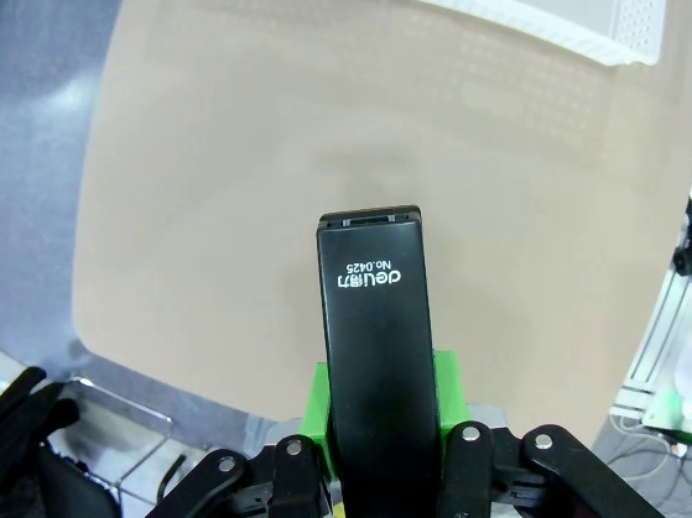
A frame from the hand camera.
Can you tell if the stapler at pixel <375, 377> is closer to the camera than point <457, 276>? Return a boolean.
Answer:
true
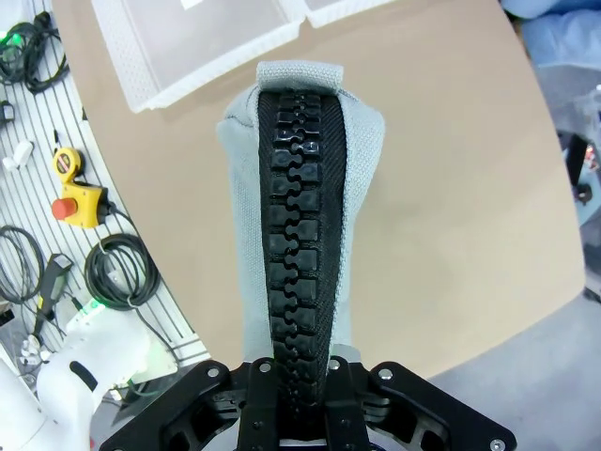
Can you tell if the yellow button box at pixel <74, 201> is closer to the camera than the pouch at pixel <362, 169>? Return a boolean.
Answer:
false
